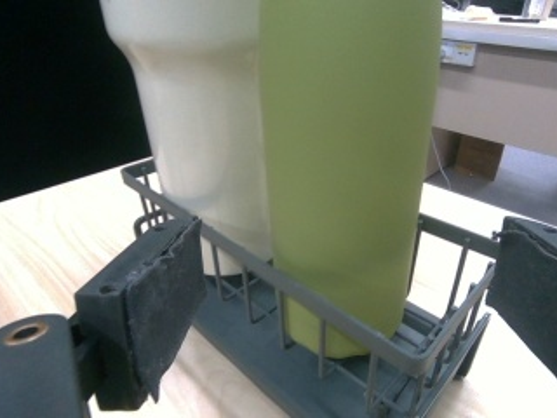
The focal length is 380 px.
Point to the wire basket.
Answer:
(380, 343)

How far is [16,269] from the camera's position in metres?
0.35

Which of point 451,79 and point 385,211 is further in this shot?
point 451,79

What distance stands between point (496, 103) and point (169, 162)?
162.4 centimetres

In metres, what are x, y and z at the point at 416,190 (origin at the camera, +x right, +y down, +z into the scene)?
(0.057, -0.008, 0.151)

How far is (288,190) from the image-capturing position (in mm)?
152

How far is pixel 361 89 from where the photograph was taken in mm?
121

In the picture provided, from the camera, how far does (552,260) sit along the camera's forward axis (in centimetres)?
7.2

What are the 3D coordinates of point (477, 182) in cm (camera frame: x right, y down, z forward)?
(108.4, -14.7, 196.4)

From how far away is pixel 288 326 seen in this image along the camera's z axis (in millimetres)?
198

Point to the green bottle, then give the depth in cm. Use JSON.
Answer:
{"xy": [345, 166], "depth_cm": 13.5}

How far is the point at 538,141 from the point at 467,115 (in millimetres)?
302

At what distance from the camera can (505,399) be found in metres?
0.21

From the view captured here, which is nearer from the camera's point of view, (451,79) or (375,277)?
(375,277)

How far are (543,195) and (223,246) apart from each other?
2.13 m

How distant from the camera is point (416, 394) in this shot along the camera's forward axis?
149 millimetres

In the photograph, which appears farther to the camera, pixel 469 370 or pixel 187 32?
pixel 469 370

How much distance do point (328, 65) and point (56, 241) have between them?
1.163 feet

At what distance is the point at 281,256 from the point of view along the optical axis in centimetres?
17.5
